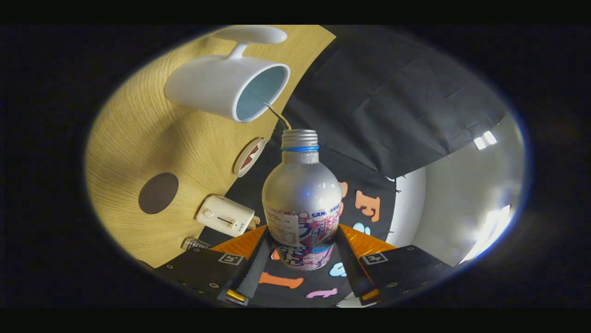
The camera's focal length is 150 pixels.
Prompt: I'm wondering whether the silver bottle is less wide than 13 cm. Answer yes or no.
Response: Yes

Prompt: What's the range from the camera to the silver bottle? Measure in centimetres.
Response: 9.9 cm, roughly.

